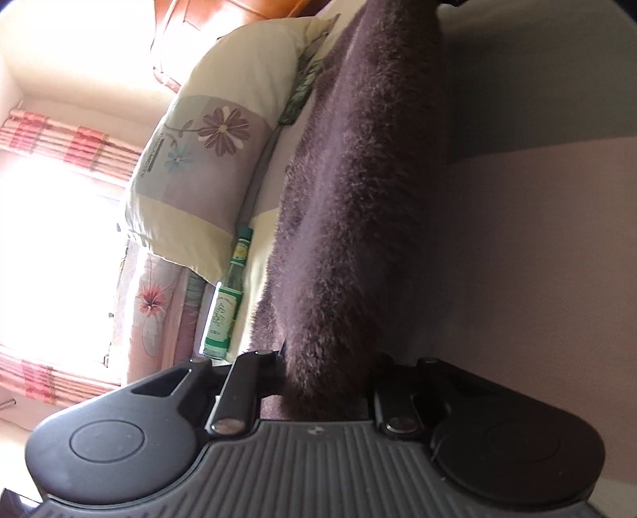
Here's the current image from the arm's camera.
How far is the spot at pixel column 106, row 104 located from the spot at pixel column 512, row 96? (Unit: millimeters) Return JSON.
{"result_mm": 2788}
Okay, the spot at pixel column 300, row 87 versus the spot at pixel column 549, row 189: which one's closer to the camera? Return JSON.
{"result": "spot at pixel column 549, row 189"}
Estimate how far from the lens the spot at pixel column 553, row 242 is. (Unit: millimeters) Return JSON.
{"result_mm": 100}
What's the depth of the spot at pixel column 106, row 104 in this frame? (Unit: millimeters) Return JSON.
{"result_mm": 1747}
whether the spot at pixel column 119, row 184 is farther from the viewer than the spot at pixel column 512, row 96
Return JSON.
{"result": true}
